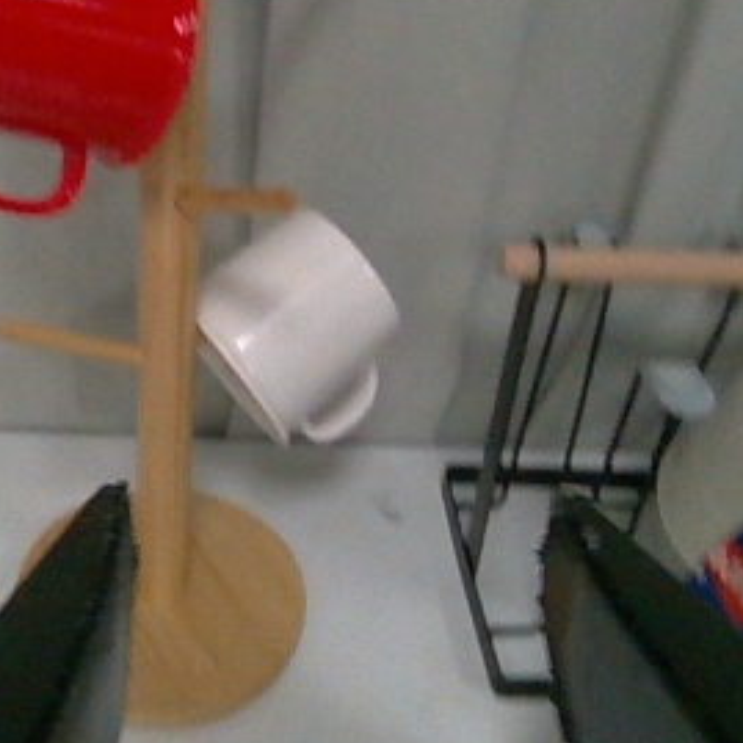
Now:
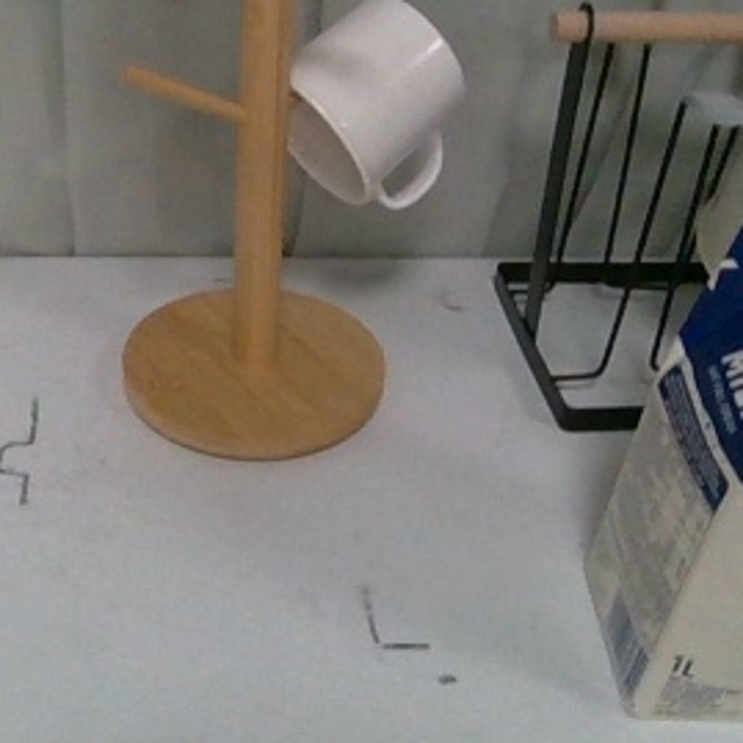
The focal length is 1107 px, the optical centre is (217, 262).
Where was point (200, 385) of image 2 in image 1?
hidden
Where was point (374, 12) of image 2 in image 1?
[297, 235]
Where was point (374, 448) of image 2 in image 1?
[283, 715]
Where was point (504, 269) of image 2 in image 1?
[451, 473]
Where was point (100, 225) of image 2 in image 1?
[13, 405]
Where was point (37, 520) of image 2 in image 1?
out of view
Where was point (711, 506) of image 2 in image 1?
out of view
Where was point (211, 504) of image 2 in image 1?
out of view
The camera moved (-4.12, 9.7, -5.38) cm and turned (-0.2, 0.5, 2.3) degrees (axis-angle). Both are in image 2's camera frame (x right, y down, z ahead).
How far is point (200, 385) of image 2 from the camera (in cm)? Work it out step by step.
Match in image 1: hidden, so can't triangulate
Estimated depth ≈ 52.0 cm
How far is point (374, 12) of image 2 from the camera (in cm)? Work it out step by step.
Match in image 1: (297, 235)
Lens distortion: small
Corrected for the turn = (297, 235) rotated by (0.2, -0.5, -2.3) degrees = (286, 228)
Disparity in y = 228 - 12 = 216 px
Pixels from centre = 228 - 262 = -34 px
Depth = (focal length × move down - pixels from centre × move ahead) / disparity = (1107 × 9.7 - (-34) × (-5.38)) / 216 = (10737.9 - 182.92) / 216 = 10554.98 / 216 = 48.9 cm
